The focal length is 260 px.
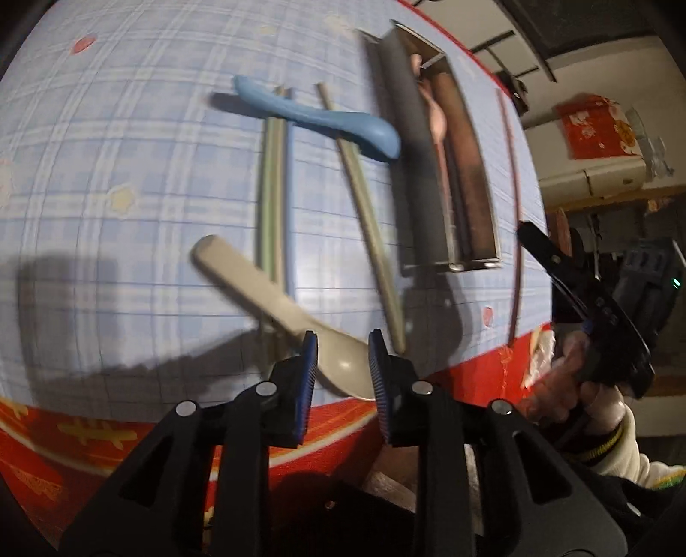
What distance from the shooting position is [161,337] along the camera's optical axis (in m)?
0.12

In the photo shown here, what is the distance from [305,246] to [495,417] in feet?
0.46

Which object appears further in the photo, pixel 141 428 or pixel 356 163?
pixel 356 163

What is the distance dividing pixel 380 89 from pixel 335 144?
0.10 meters

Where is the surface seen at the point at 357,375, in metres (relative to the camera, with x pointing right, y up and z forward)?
(0.009, -0.065, 0.161)

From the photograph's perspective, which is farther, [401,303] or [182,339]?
[401,303]

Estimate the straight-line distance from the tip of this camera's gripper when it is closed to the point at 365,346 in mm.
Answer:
43

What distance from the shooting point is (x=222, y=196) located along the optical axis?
138 mm

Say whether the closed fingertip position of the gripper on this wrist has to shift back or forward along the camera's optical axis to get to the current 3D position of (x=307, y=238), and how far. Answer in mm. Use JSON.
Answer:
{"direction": "forward", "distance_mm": 36}

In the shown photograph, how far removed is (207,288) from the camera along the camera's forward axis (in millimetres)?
131

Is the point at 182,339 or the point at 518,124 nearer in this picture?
the point at 182,339

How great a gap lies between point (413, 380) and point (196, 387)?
117 millimetres

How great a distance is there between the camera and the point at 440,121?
0.728 ft

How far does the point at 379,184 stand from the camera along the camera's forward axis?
0.666ft

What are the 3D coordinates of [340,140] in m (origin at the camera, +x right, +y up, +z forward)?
(-0.002, 0.101, 0.180)

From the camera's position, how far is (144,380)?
10.6 centimetres

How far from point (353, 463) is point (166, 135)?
270mm

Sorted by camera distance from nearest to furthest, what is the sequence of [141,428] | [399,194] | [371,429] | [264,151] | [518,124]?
[141,428] → [264,151] → [371,429] → [399,194] → [518,124]

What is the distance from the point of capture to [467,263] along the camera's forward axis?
197 millimetres

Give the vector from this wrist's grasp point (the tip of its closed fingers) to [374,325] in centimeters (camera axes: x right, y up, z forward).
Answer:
(2.3, -0.3, 6.0)

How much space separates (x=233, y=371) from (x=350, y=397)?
8.6cm

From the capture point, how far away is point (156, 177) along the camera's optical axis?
0.12 meters

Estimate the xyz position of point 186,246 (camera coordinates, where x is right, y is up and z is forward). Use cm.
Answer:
(-8.5, 1.6, 12.6)

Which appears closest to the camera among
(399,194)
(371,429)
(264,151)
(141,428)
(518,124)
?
(141,428)

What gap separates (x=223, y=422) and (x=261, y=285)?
7.9 centimetres

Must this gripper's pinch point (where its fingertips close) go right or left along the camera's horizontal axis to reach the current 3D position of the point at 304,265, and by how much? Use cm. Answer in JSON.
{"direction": "left", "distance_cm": 2.4}

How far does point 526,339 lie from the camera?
1.229 ft
